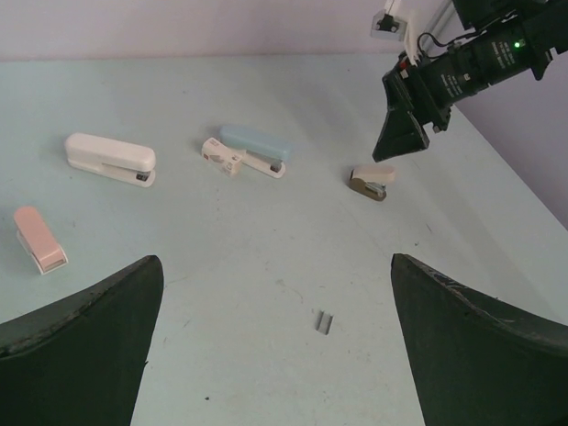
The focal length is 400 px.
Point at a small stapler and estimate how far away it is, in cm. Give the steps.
Position in the image: (265, 150)
Opposite edges: (220, 137), (286, 161)
Span in the image = sqrt((286 - 220)^2 + (161 - 137)^2) = 70 px
Actual span ≈ 9.8 cm
Distance = focal length * actual span / span in the image = 400 * 9.8 / 70 = 56.0 cm
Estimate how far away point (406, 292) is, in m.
0.130
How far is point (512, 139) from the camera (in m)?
0.845
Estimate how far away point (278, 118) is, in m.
0.660
